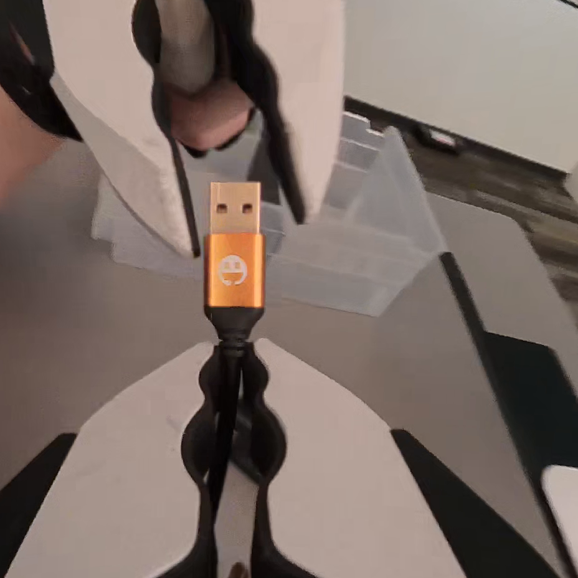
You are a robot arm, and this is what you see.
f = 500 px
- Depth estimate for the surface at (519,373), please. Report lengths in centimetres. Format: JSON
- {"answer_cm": 56}
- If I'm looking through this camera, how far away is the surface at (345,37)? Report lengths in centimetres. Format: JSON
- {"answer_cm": 282}
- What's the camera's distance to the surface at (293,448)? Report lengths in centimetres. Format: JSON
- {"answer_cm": 9}
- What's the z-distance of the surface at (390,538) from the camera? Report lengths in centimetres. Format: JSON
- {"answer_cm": 7}
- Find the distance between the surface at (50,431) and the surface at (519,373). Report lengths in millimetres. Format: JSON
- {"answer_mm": 473}
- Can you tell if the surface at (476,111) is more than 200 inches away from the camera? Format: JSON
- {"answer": false}
